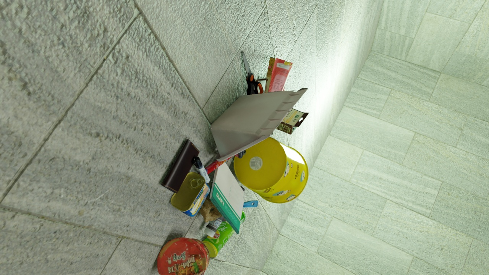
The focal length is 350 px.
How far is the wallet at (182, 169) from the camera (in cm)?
84.6
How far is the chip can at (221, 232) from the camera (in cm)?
129.3
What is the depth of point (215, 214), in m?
1.126
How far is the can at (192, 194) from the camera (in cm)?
91.8
